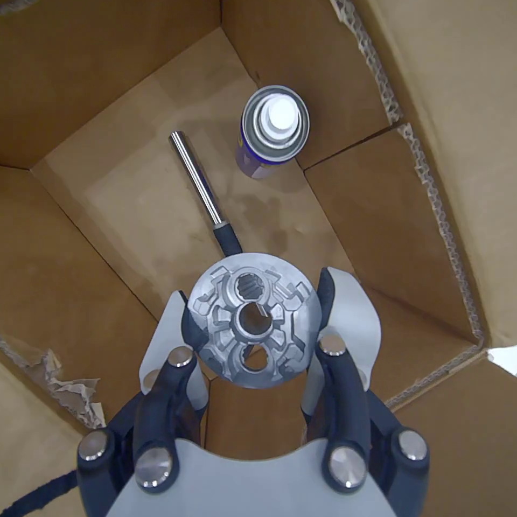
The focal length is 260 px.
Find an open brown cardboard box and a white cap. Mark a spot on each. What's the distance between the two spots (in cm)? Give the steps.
Open brown cardboard box: pixel (412, 154), depth ≈ 11.6 cm
White cap: pixel (274, 125), depth ≈ 14.8 cm
Gap across the image ≈ 7.0 cm
Depth gap = 14.8 - 11.6 = 3.2 cm
Total distance = √(gap across the image² + depth gap²) = √(7.0² + 3.2²) = 7.7 cm
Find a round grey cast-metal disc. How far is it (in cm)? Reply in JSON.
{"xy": [229, 346], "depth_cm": 11.1}
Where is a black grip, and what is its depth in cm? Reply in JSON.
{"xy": [228, 240], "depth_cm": 25.6}
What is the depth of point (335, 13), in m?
0.101
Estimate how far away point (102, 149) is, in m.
0.233
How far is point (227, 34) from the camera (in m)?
0.214
